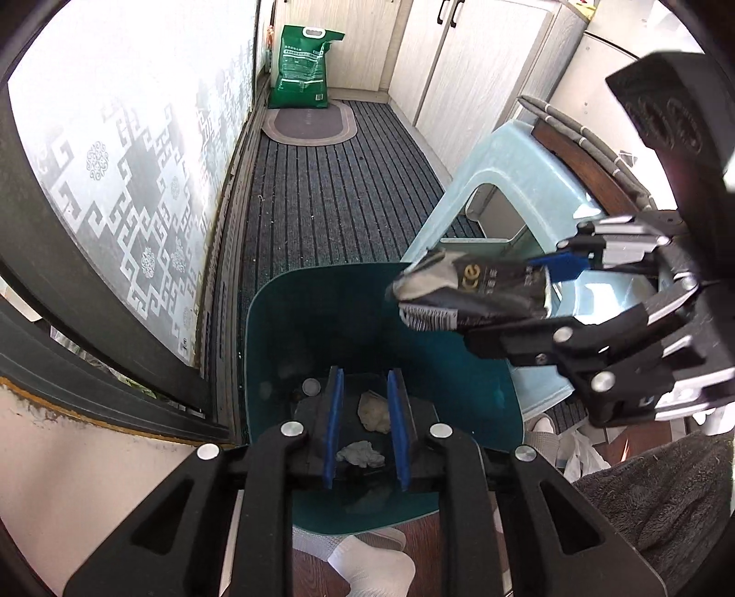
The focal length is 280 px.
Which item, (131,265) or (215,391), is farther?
(215,391)

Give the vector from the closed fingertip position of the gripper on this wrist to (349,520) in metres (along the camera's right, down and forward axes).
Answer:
(-0.011, 0.130, 0.038)

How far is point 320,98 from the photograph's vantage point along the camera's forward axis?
1.002 m

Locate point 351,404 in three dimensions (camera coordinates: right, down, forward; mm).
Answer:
(-21, 170, 456)

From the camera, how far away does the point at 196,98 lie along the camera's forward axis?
10.19 inches

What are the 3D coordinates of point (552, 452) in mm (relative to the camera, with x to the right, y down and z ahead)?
(374, 294, 410)

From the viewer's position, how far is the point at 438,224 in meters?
0.356

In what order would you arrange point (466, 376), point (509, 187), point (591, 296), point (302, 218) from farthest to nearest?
point (302, 218), point (466, 376), point (509, 187), point (591, 296)

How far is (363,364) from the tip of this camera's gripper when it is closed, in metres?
0.341

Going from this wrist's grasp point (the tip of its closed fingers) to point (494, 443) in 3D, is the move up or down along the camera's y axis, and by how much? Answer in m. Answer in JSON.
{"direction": "down", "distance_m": 0.101}

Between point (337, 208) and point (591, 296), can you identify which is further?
point (337, 208)

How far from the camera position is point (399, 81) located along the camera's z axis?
0.979 meters

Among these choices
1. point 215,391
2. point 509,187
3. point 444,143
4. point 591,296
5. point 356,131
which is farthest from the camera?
point 356,131

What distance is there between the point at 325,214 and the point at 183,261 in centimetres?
44.3

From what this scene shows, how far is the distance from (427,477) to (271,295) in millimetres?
208

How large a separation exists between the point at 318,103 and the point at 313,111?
59mm

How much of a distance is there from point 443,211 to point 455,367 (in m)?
0.197

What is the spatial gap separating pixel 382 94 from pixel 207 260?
1.292 meters

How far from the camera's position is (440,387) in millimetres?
346

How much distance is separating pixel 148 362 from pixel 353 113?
125.8 centimetres

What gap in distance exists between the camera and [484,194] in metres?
0.694

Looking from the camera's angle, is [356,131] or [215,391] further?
[356,131]

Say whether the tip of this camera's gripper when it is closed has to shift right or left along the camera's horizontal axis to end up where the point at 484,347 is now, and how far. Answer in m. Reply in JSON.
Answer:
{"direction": "right", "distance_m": 0.053}

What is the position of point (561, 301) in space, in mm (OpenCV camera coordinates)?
(163, -2, 192)

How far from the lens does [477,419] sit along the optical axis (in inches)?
10.51

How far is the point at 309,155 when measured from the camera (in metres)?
0.814

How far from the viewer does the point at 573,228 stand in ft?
0.576
